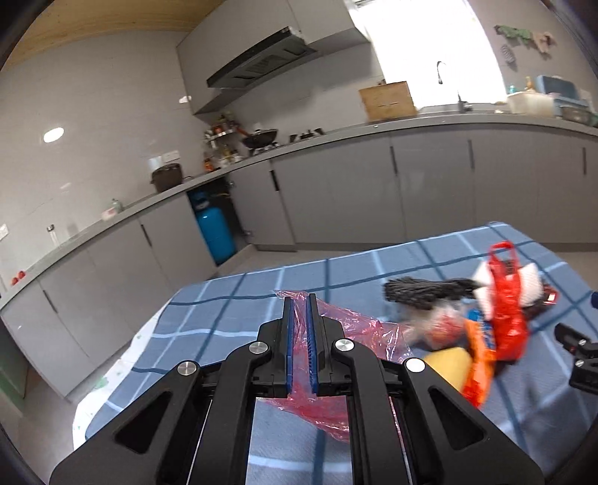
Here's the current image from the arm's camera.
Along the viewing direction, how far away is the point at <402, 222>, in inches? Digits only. 48.2
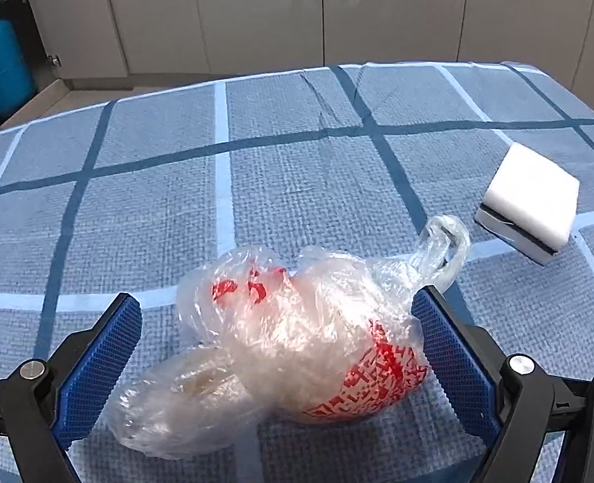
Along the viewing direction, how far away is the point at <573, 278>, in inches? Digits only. 6.4
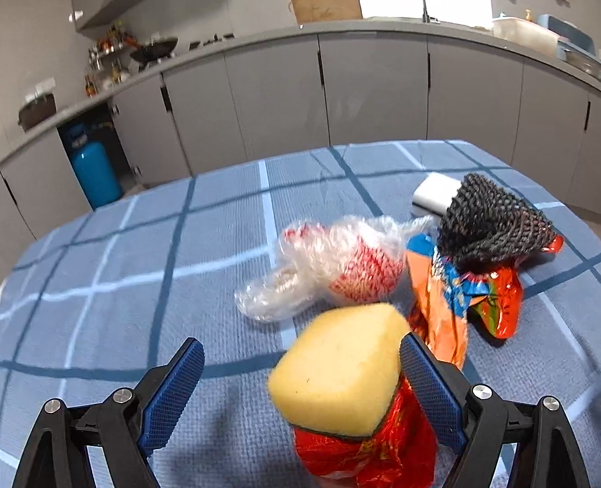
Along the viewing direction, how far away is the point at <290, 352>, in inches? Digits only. 4.8
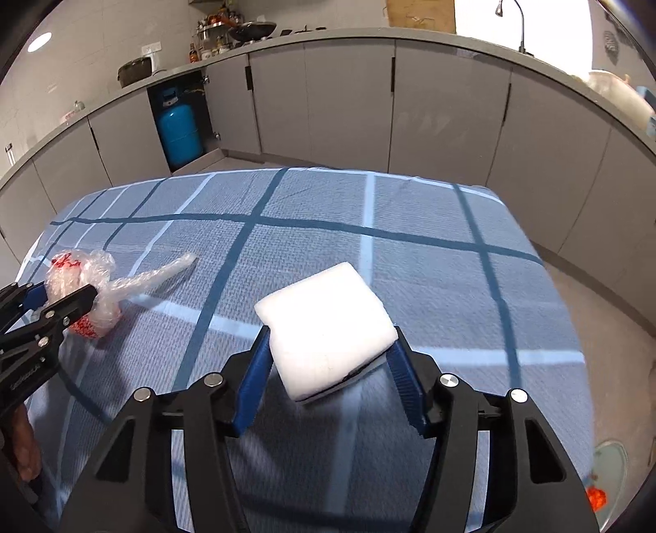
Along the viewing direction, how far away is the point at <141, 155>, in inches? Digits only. 42.6
